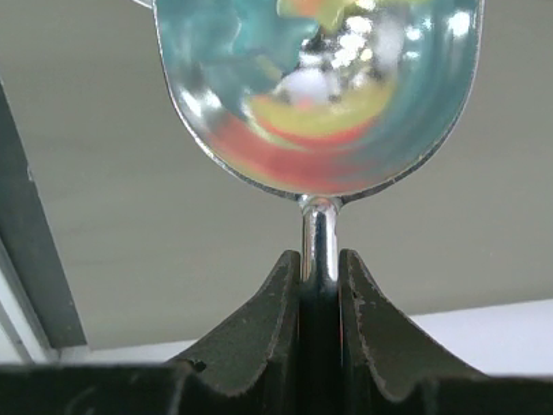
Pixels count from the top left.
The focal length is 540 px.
the surface at (x=494, y=298) behind the surface at (x=212, y=30) (depth): 19.8 in
lens-to-surface at (x=410, y=58) distance: 3.6 in
the surface at (x=129, y=292) or the metal scoop at (x=312, y=100) nearer camera: the metal scoop at (x=312, y=100)
larger camera distance the surface at (x=546, y=40) or the surface at (x=250, y=346): the surface at (x=546, y=40)
the surface at (x=344, y=235) distance from viewpoint: 17.3 in
measured distance the metal scoop at (x=312, y=100) to the surface at (x=410, y=58): 0.7 in
